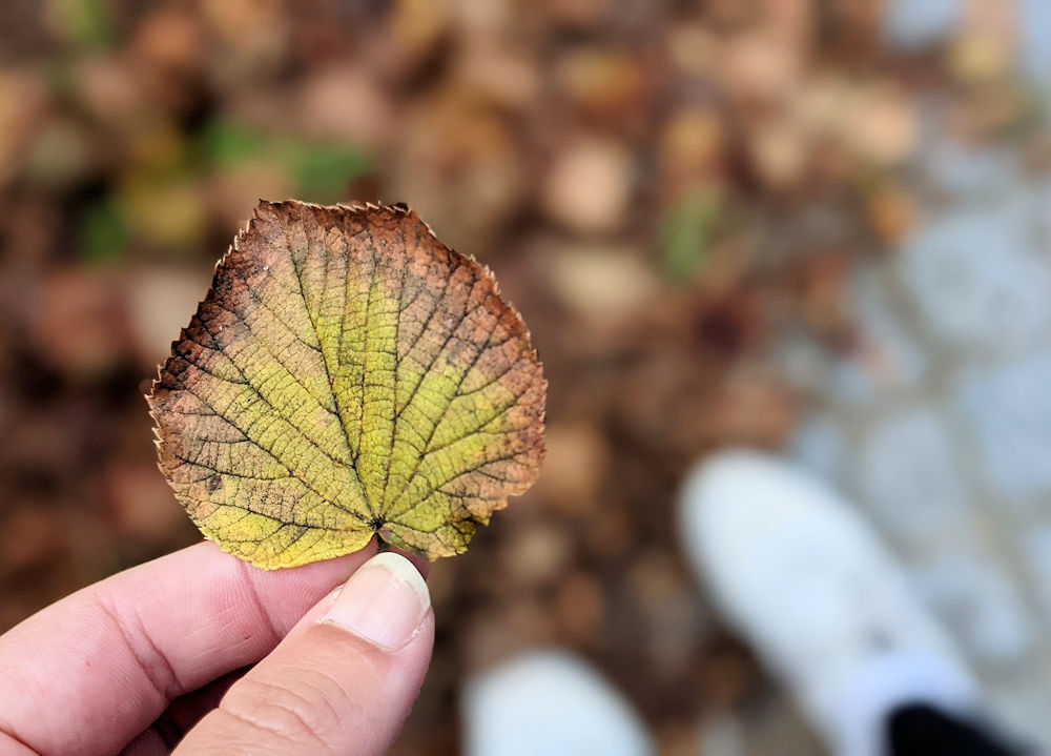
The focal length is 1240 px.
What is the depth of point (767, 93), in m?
0.869
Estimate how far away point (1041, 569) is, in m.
0.827
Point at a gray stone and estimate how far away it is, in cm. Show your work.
Pixel: (911, 475)
Edges: (901, 412), (924, 543)
Apparent size = sqrt((924 - 901)**2 + (543 - 412)**2) = 133 px
Actual size ~ 9.0 cm
Distance from the camera = focal length * actual size / apparent size = 1240 * 9.0 / 133 = 83.9 cm
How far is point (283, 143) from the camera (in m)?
0.776
